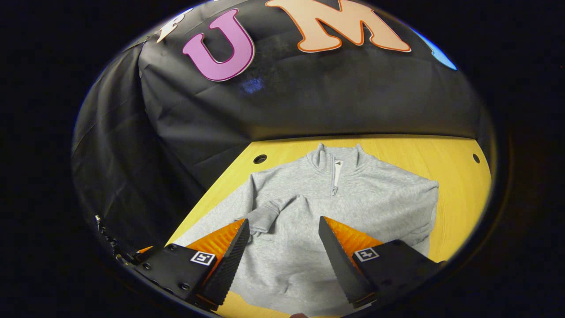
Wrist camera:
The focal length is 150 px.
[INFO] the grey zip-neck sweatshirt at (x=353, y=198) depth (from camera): 253mm.
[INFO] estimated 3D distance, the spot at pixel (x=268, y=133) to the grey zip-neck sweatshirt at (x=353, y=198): 421mm.
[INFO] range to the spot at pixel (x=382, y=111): 327mm.
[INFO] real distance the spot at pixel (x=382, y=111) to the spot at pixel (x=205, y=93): 614mm.
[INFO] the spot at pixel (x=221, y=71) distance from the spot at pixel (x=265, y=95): 190mm.
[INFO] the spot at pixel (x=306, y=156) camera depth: 410mm.
